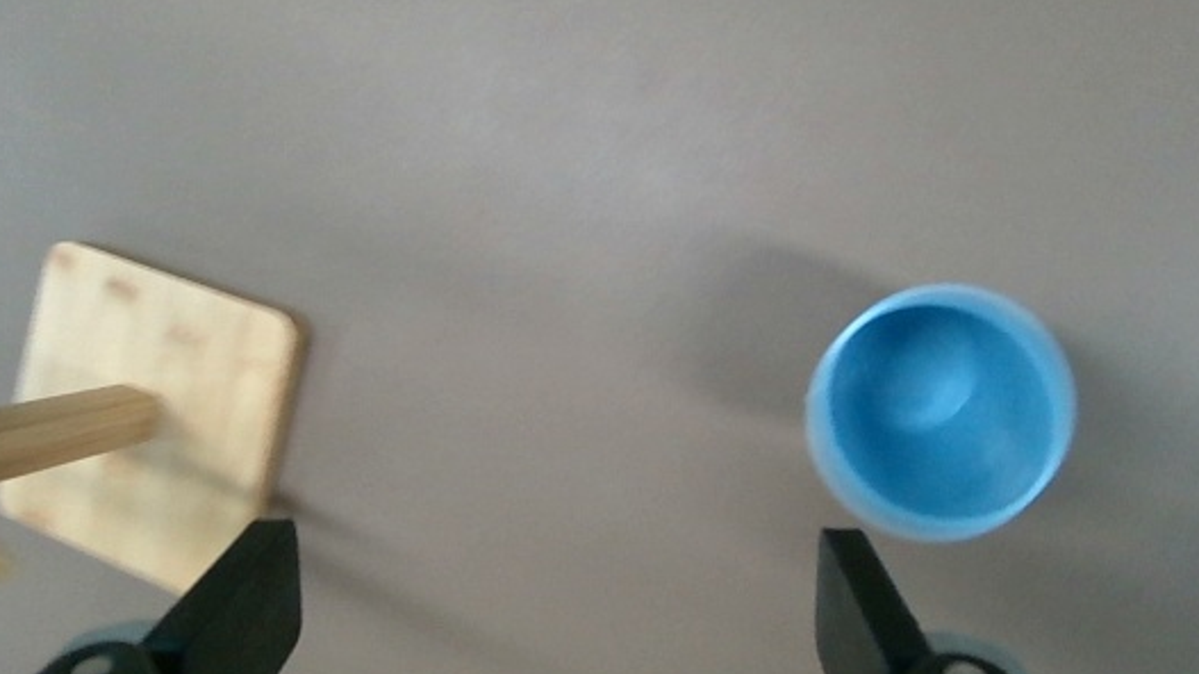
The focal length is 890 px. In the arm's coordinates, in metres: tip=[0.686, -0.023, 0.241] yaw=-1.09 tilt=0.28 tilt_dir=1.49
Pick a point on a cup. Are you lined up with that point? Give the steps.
Cup: pixel (940, 411)
Where the gripper would land: (722, 406)
Offset right in the picture ≈ 0.094 m
Offset up in the picture ≈ -0.001 m
Picture right, in the arm's axes = (cos(yaw), sin(yaw)) = (cos(-1.09), sin(-1.09)) = (0.462, -0.887)
Picture up, in the arm's axes = (-sin(yaw), cos(yaw)) = (0.887, 0.462)
Move = offset right × picture right + offset up × picture up = 0.094 × (0.462, -0.887) + (-0.001) × (0.887, 0.462) = (0.043, -0.084) m
Goal = tip + move = (0.686, -0.023) + (0.043, -0.084) = (0.729, -0.107) m
Distance to move = √(0.043² + (-0.084)²) = 0.094 m
Lined up (within 0.02 m)? 0.094 ≥ 0.02, so no
